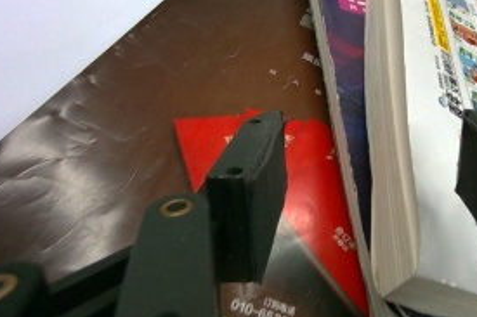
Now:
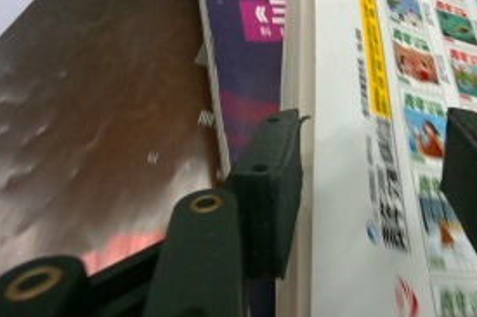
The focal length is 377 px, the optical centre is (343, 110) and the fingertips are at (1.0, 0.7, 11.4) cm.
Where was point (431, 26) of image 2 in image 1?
[476, 18]
